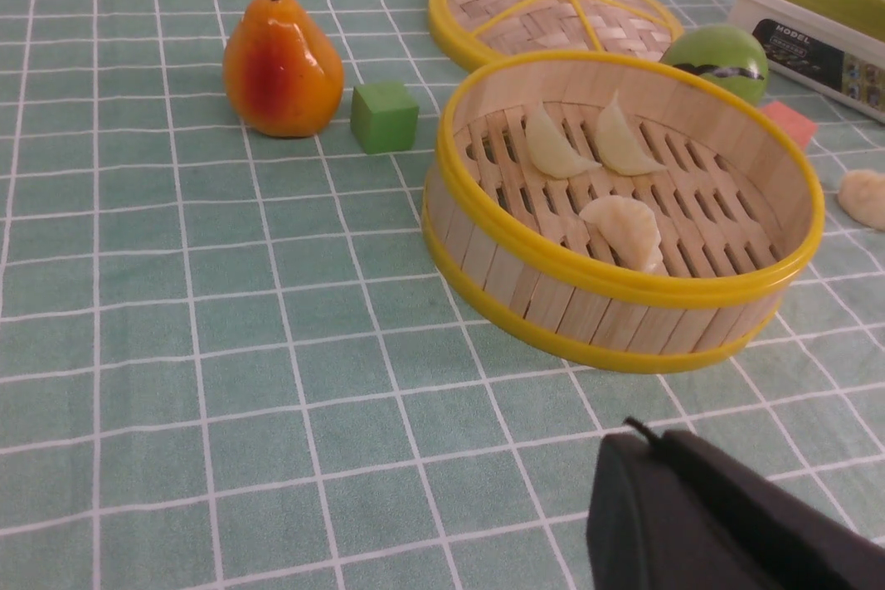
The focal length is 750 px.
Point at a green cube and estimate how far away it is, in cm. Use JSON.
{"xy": [385, 109], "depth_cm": 49.0}
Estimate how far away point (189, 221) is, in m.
0.448
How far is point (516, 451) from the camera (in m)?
0.358
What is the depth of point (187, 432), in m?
0.349
